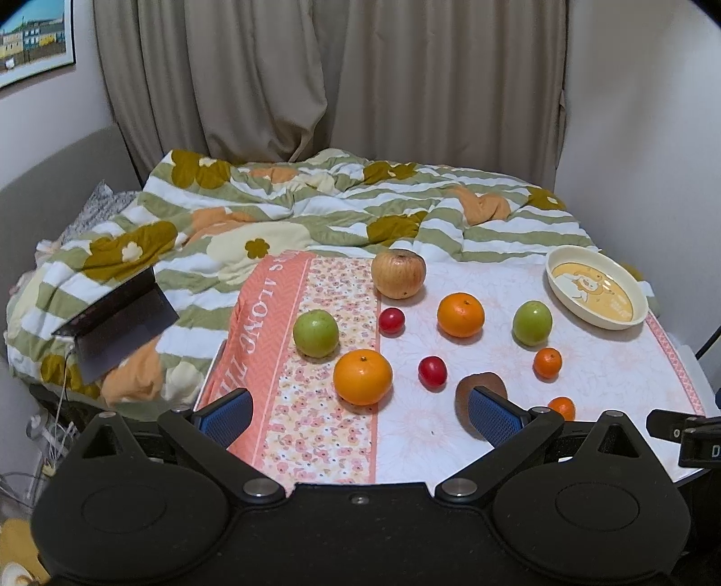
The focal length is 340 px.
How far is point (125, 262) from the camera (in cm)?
80.2
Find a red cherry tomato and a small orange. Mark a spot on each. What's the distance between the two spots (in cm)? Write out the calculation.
Red cherry tomato: at (431, 369), depth ≈ 34.0 cm
Small orange: at (462, 316), depth ≈ 37.7 cm
Difference across the image ≈ 7.0 cm
Depth difference = 37.7 − 34.0 = 3.7 cm
Total distance = √(difference across the image² + depth difference²) = √(7.0² + 3.7²) = 7.9 cm
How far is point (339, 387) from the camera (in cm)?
31.7
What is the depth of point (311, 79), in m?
1.097
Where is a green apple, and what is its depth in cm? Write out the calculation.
Pixel: (316, 328)
Edge pixels: (308, 311), (323, 356)
Size in pixels = √((323 − 308)² + (356 − 311)²) = 47 px
Physical size ≈ 5.2 cm
Distance from the camera = focal length × physical size ÷ size in pixels = 340 × 5.2 ÷ 47 = 37.6 cm
